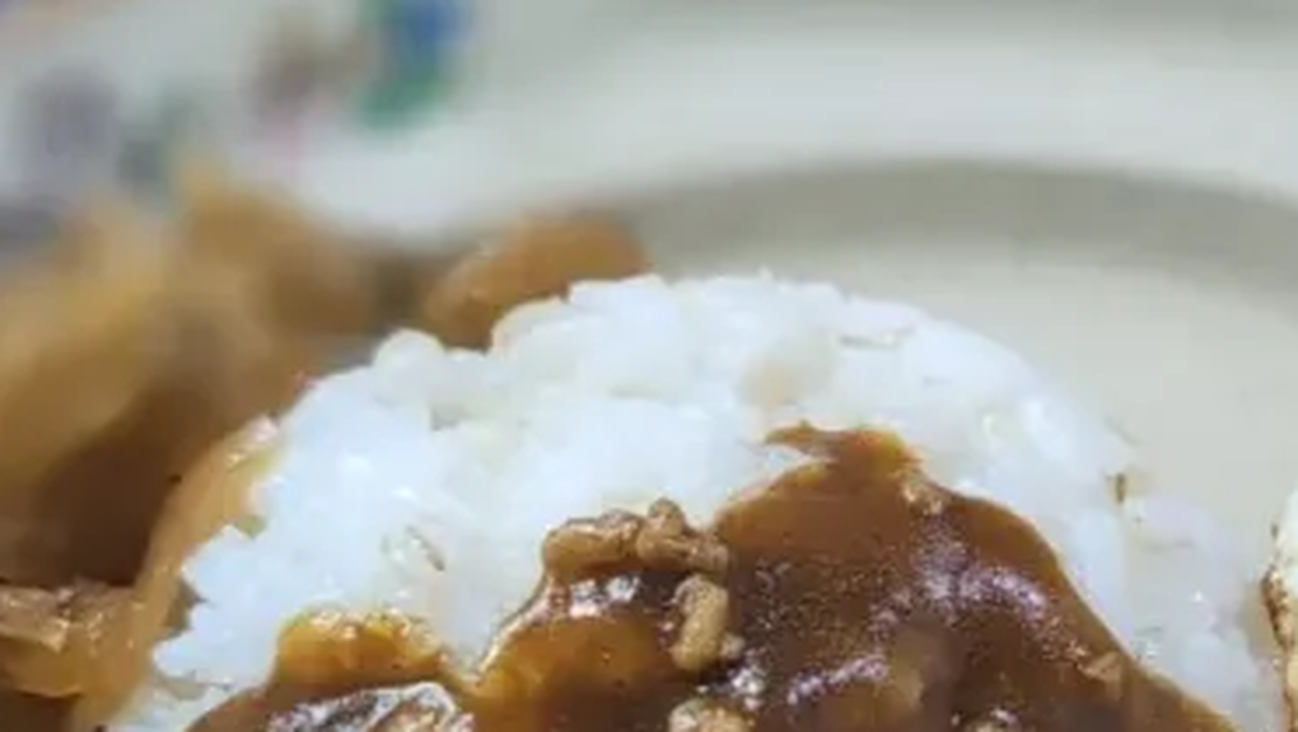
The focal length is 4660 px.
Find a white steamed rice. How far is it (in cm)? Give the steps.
Pixel: (624, 439)
Edge pixels: (194, 555), (1117, 439)
Size in the image = √((1117 − 194)² + (555 − 439)²) = 930 px
Actual size ≈ 6.2 cm
Distance from the camera = focal length × actual size ÷ size in the image = 4660 × 6.2 ÷ 930 = 31.1 cm
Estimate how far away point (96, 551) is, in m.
0.297
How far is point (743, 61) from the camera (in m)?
0.317
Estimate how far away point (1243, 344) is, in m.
0.327
